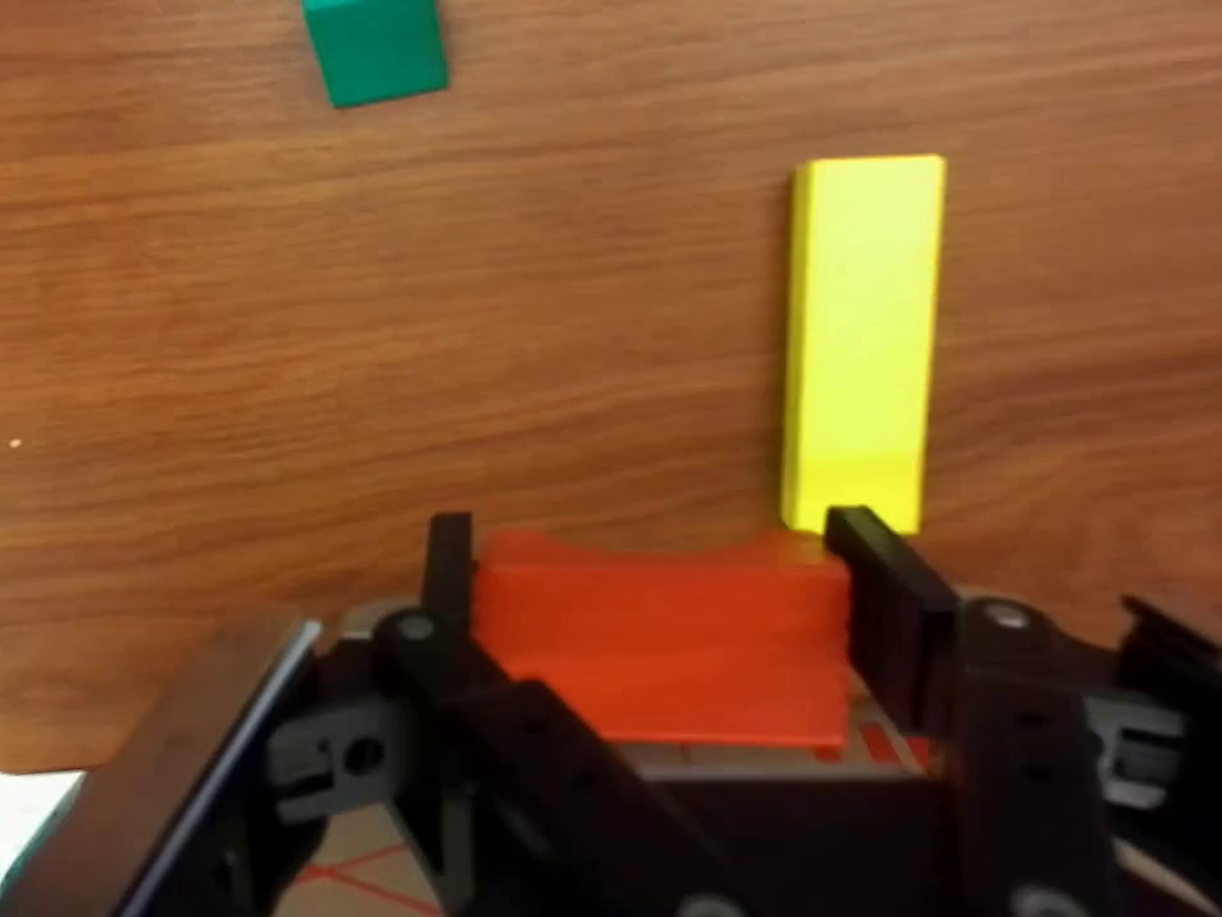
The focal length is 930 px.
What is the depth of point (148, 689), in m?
0.27
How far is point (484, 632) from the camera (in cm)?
15.2
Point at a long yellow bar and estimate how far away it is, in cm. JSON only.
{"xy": [863, 336], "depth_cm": 22.2}
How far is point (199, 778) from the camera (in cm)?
9.2
